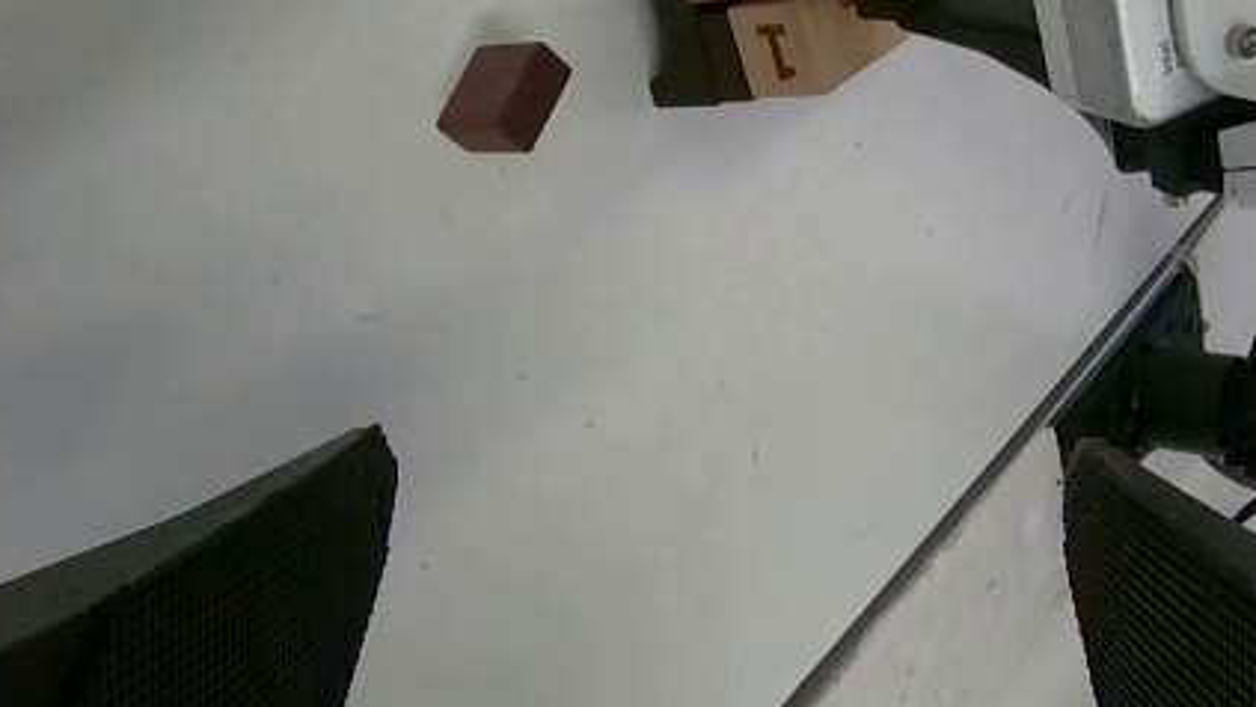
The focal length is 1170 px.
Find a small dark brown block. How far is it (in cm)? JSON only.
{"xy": [512, 84], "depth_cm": 32.0}
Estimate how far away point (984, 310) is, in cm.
58.1
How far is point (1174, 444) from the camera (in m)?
0.689
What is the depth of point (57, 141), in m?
0.259
